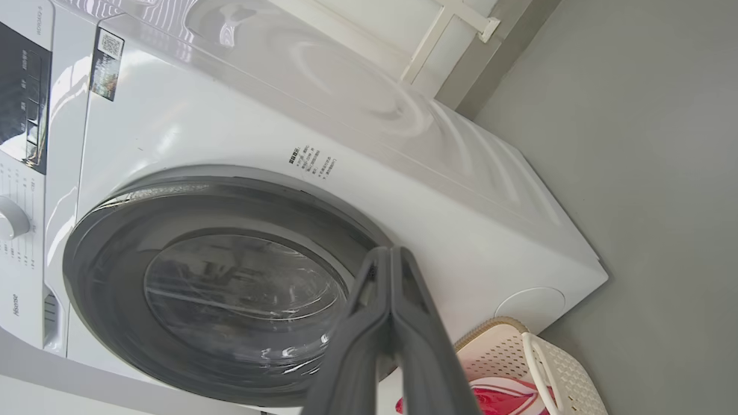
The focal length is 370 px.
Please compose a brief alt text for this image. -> A tilted view of a gripper in front of a white front-loading washing machine, with a perforated basket nearby.
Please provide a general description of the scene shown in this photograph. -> A white front-loading washing machine with a dark-rimmed door stands on a plain grey floor, and the view is tilted sideways. A light-coloured perforated basket holding something red sits near the machine. A dark gripper extends into the view from the bottom edge.
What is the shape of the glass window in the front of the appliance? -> Round
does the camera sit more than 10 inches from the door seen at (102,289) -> Yep
